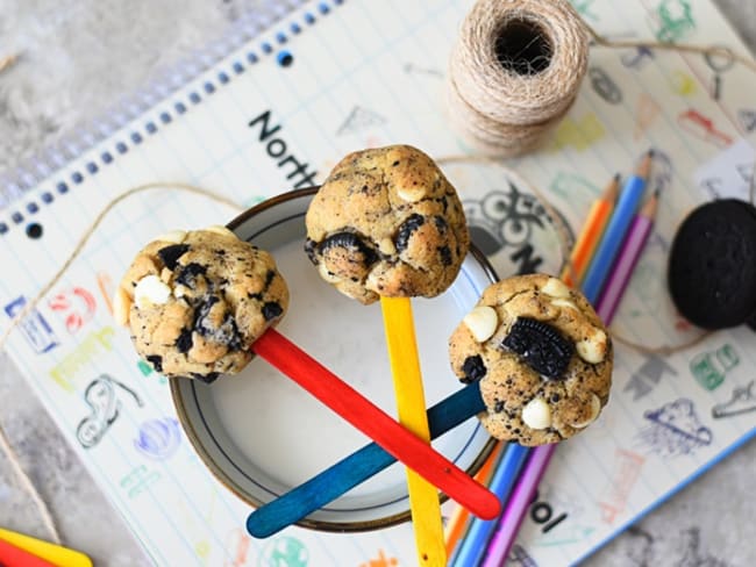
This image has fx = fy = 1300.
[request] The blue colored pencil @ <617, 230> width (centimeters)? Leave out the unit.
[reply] 0.7
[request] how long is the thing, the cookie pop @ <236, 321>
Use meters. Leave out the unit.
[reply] 0.137
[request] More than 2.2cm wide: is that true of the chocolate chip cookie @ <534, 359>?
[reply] Yes
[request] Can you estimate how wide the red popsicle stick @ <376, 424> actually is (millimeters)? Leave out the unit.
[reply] 9
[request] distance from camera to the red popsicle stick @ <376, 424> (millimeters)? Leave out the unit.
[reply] 404
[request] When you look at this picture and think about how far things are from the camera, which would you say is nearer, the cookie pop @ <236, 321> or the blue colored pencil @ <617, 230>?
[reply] cookie pop
